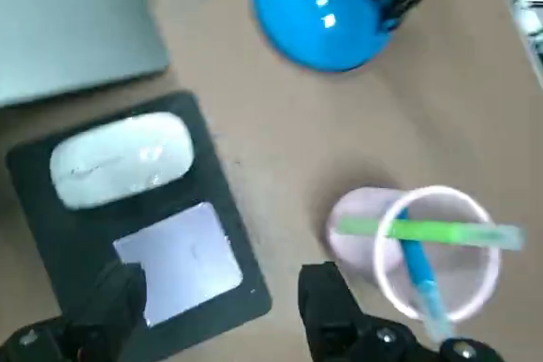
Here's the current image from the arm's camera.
> Suppose the right side of the image were blacked out. Would the closed grey laptop be hidden?
no
> To bring the closed grey laptop horizontally closer to the pale lilac flat phone, is moving it rightward in the image the wrong way?
no
> As the camera sees it, on which side, right or left, is the pale lilac flat phone free to be touched without a sideways swipe also catching the blue desk lamp?
left
